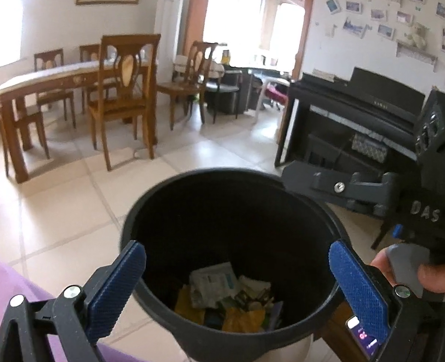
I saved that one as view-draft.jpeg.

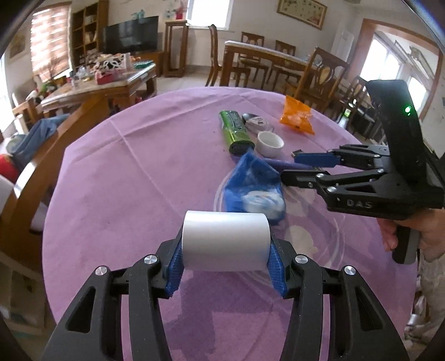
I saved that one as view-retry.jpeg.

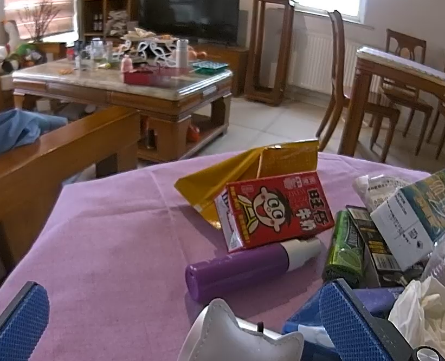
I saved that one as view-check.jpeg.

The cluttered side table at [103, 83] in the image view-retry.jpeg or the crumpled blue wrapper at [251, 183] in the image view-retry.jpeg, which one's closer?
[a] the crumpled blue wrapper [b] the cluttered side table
[a]
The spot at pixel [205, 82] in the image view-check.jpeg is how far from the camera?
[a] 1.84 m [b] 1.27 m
[a]
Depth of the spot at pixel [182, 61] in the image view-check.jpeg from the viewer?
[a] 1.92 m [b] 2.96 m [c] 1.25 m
[a]
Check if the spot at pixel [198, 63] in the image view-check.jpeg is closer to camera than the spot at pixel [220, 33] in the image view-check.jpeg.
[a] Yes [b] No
[a]
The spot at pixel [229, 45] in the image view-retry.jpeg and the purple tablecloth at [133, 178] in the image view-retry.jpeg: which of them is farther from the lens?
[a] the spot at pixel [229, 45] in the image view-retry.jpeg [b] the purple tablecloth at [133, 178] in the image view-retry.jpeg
[a]
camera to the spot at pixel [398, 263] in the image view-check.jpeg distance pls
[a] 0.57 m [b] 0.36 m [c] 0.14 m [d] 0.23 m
[d]
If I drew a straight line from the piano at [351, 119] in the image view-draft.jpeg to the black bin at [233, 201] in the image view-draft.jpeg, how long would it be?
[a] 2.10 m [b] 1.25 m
[b]
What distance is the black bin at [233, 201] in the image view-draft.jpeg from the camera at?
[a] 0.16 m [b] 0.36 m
[b]
